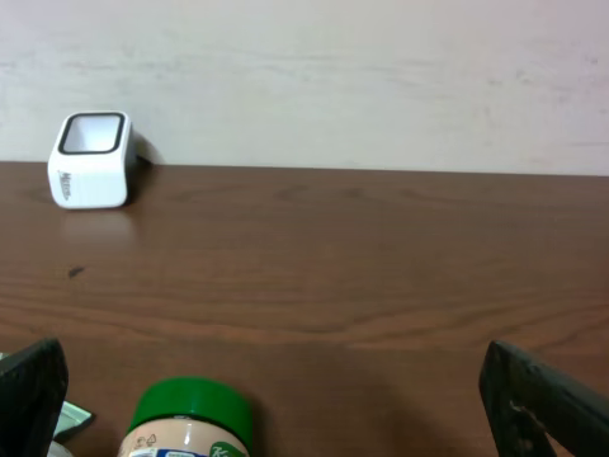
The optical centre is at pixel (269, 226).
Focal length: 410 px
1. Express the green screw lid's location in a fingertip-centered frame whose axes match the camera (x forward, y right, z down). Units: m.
(0.110, -0.037, 0.051)
